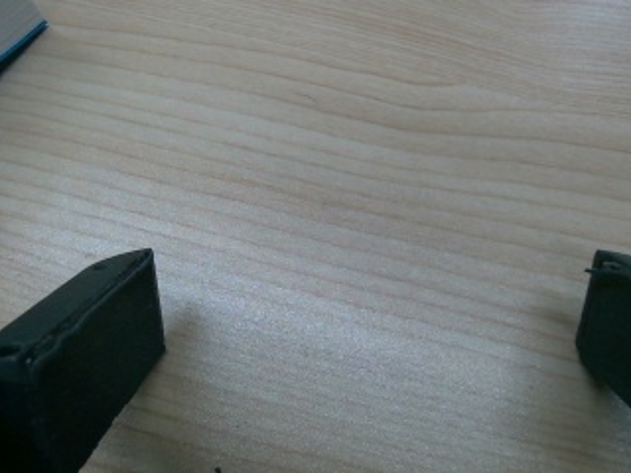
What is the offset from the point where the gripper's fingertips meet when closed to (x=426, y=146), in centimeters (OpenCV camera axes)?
(1.9, -3.4, 0.8)

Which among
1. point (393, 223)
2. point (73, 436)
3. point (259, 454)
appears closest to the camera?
point (73, 436)

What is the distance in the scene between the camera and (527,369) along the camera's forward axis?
0.092m

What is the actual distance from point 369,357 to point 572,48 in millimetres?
121

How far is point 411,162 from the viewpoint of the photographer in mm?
118

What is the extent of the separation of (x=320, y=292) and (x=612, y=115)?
0.335 feet

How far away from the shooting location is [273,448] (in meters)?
0.087

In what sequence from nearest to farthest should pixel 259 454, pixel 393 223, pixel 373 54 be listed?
pixel 259 454, pixel 393 223, pixel 373 54

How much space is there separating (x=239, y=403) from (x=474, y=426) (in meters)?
0.049

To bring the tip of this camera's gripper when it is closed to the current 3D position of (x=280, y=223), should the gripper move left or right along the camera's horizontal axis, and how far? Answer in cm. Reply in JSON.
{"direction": "left", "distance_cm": 2.2}

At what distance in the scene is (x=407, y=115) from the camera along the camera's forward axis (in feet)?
0.411

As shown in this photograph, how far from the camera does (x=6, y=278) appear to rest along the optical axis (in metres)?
0.106

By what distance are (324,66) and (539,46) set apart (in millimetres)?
71

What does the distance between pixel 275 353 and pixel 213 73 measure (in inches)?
3.52

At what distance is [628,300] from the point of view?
2.79 inches

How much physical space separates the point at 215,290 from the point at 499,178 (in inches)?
3.15

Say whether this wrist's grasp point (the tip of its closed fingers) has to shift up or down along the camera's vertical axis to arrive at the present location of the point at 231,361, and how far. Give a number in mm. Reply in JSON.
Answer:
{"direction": "down", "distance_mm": 19}

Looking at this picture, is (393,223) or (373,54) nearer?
(393,223)

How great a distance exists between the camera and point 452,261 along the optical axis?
0.342 feet

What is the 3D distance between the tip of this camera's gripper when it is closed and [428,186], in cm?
2.8

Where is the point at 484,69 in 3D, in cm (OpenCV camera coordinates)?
(5.3, -5.2, 13.3)

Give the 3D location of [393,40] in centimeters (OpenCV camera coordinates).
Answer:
(2.6, -6.4, 13.9)

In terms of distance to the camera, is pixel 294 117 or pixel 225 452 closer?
pixel 225 452

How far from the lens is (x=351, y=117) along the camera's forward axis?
0.126 m

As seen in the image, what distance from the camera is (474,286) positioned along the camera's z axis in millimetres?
101

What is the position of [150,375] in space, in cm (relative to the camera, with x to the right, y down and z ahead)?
(-3.6, 3.0, 9.4)

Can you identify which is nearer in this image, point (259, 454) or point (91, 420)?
point (91, 420)
